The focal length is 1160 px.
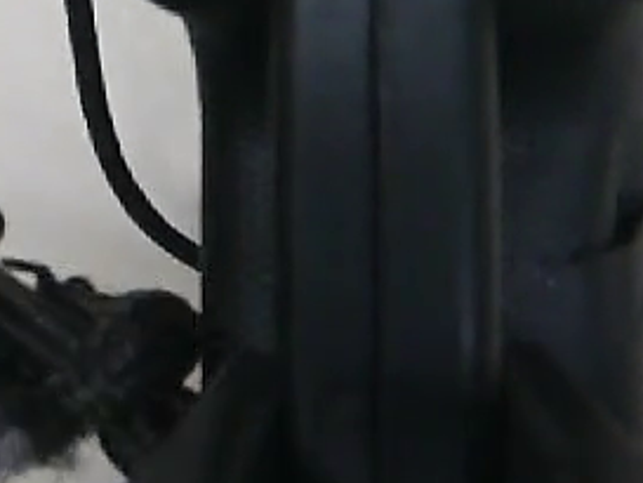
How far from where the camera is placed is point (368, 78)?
0.102 metres

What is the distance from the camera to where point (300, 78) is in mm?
103

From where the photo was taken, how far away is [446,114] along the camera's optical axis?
101 mm

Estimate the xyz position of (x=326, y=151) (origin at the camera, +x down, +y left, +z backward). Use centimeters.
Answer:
(-0.8, 0.0, -10.3)

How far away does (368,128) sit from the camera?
0.335ft

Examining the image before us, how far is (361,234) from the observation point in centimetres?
10.3

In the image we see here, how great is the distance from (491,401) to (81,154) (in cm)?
26.3

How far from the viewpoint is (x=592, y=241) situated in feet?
0.430

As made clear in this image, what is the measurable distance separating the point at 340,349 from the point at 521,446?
0.058 feet

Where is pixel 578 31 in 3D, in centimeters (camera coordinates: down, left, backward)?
(-2.1, -2.6, -11.4)

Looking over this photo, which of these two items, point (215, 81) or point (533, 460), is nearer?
point (533, 460)

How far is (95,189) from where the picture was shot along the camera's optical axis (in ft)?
1.143

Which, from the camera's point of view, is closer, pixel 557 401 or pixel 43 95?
pixel 557 401

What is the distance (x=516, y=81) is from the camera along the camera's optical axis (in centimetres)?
12.2

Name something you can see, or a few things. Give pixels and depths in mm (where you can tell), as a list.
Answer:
- case [392,71]: 102 mm
- knot [97,356]

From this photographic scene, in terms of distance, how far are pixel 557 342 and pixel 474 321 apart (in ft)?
0.100

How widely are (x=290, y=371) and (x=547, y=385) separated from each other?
0.076 feet
